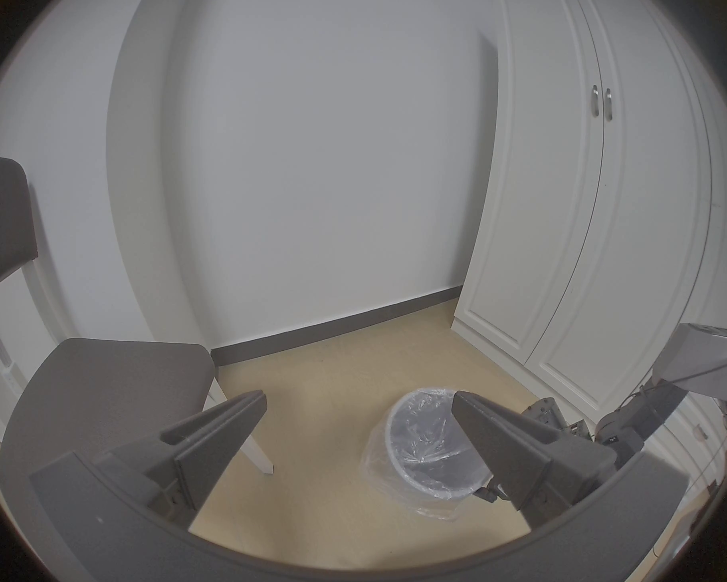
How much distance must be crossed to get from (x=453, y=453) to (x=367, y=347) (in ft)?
1.77

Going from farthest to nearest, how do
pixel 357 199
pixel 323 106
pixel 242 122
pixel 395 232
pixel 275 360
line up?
pixel 395 232
pixel 275 360
pixel 357 199
pixel 323 106
pixel 242 122

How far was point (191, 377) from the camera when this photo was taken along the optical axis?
0.565 feet

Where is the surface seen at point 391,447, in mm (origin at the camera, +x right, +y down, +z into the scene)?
(51, 275, 307)

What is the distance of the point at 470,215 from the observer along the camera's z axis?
1.03 m

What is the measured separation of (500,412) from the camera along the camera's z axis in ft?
0.20

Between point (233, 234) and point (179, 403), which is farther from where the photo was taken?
point (233, 234)

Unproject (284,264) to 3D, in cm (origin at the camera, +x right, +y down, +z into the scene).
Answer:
(-26.0, -8.9, 65.2)

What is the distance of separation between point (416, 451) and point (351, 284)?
2.026 feet

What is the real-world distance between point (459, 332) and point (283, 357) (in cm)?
83.0

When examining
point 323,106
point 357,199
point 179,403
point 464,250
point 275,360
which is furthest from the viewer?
point 464,250

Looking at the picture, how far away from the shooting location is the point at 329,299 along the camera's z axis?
0.81m

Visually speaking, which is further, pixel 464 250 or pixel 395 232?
pixel 464 250

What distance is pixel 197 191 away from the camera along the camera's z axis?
1.380 feet

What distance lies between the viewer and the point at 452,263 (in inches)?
44.72

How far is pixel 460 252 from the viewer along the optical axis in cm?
112.6

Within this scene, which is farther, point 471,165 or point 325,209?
point 471,165

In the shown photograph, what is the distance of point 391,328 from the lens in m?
0.99

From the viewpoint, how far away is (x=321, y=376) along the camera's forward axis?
0.71m

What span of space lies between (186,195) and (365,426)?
834 mm

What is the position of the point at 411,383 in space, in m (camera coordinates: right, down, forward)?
(0.177, 0.340, 0.713)

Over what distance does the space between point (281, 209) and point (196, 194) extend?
0.25m

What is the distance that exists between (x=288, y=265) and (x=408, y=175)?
1.859ft
